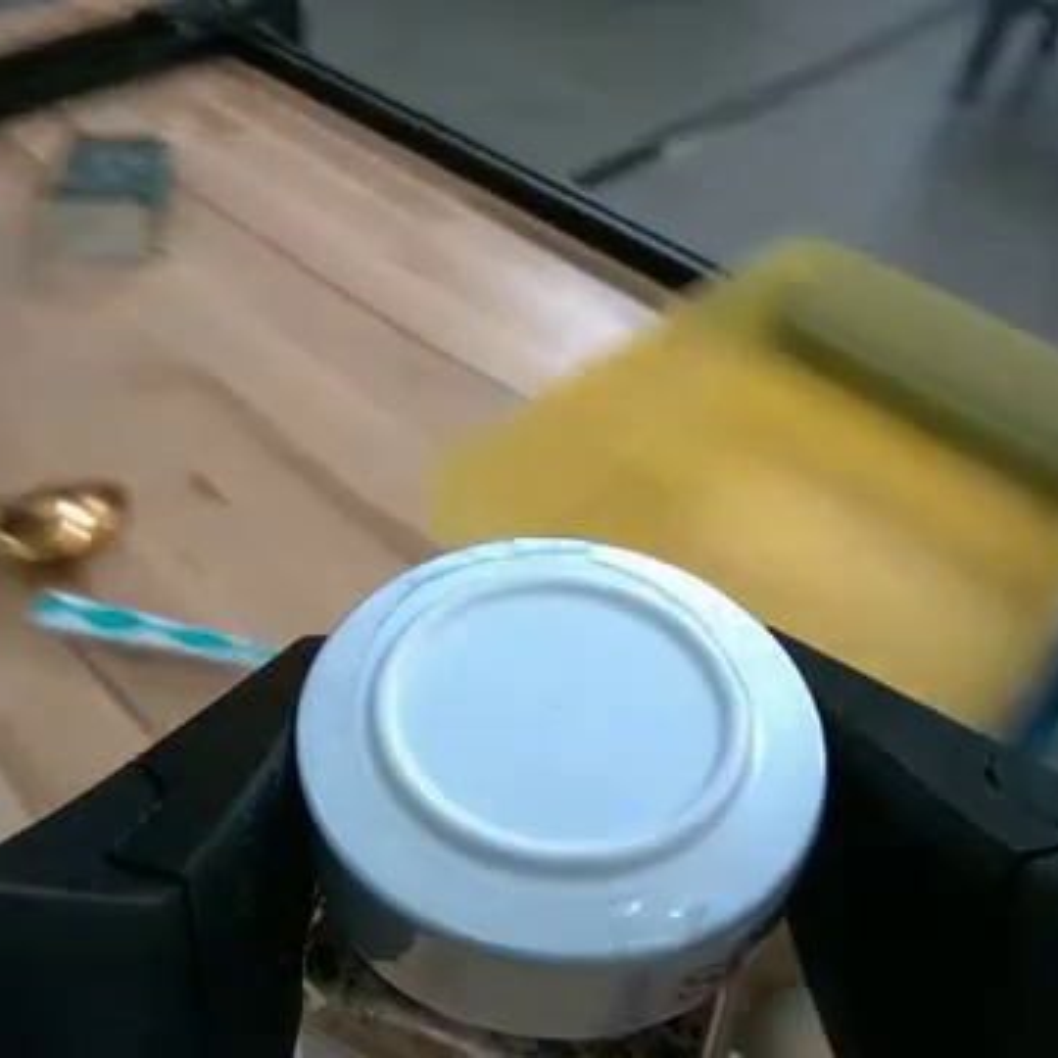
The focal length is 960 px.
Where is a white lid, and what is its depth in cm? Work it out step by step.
Position in the image: (562, 753)
Edges: (298, 750), (821, 750)
Size in the image = 821 - 298 = 523 px
Real size ≈ 4.3 cm
Distance = focal length · real size / size in the image = 960 · 4.3 / 523 = 7.9 cm
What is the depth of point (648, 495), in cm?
42.2
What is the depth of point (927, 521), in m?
0.418
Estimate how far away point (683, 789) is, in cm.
7.3
